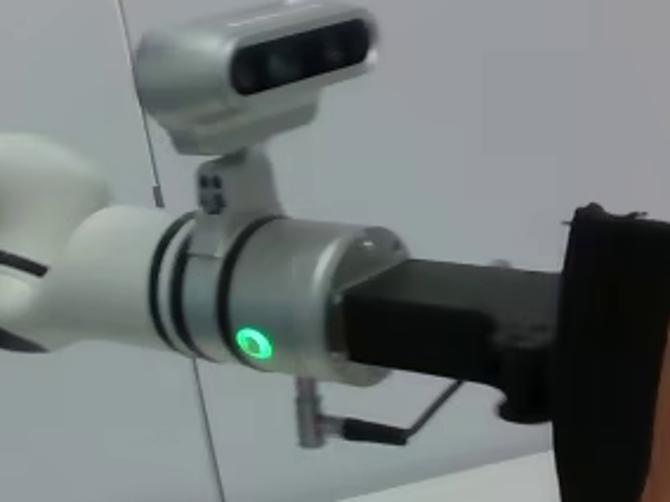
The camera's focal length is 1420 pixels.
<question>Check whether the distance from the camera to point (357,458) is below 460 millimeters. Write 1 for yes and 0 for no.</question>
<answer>0</answer>
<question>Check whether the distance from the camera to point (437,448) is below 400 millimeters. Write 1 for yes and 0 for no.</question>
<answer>0</answer>
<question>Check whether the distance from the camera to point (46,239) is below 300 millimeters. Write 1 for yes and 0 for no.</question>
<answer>0</answer>
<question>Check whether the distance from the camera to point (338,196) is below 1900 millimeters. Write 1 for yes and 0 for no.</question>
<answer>1</answer>
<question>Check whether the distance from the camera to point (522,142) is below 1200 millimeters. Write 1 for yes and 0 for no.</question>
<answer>1</answer>
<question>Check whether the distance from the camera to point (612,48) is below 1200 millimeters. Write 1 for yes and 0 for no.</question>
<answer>1</answer>
